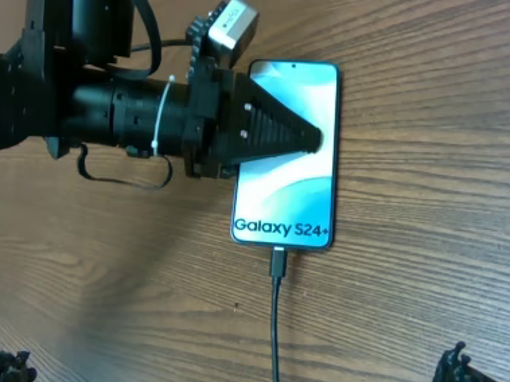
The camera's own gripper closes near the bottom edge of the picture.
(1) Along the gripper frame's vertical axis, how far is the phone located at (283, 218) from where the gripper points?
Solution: Down 7.0 cm
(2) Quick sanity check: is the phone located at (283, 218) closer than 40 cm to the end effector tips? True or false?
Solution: True
